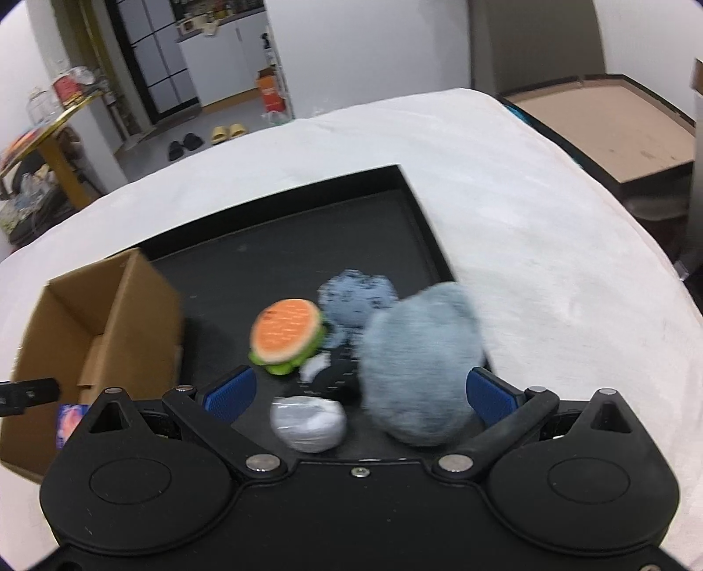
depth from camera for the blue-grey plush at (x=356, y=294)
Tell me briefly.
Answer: The depth of the blue-grey plush at (x=356, y=294) is 25.0 centimeters.
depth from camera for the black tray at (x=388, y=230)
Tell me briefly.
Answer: The depth of the black tray at (x=388, y=230) is 31.4 centimeters.
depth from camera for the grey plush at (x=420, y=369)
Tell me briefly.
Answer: The depth of the grey plush at (x=420, y=369) is 15.4 centimeters.
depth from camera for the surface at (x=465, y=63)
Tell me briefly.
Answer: The depth of the surface at (x=465, y=63) is 124.4 centimeters.
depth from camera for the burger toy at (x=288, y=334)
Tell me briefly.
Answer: The depth of the burger toy at (x=288, y=334) is 22.7 centimeters.
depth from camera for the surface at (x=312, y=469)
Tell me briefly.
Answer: The depth of the surface at (x=312, y=469) is 6.0 centimeters.
